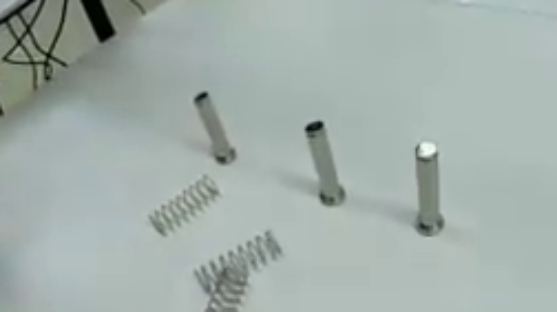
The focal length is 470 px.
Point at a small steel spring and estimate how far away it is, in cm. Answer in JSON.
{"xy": [202, 193], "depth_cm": 34.3}
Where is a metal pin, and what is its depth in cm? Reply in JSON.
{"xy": [330, 189], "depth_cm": 29.0}
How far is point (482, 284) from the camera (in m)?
0.217
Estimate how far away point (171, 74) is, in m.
0.526
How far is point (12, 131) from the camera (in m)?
0.546
